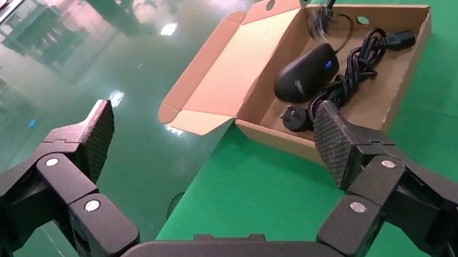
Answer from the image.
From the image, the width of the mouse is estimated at 5.8 cm.
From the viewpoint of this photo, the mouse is 46.4 cm away.
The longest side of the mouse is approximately 10.5 cm.
